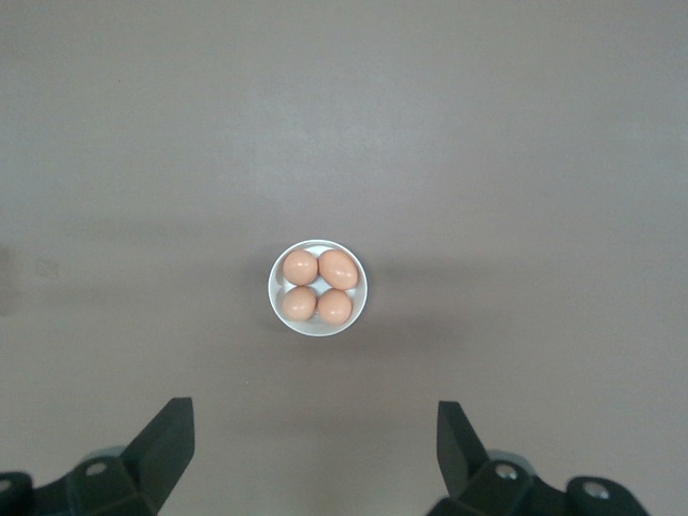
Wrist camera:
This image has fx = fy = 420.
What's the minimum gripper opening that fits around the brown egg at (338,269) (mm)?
55mm
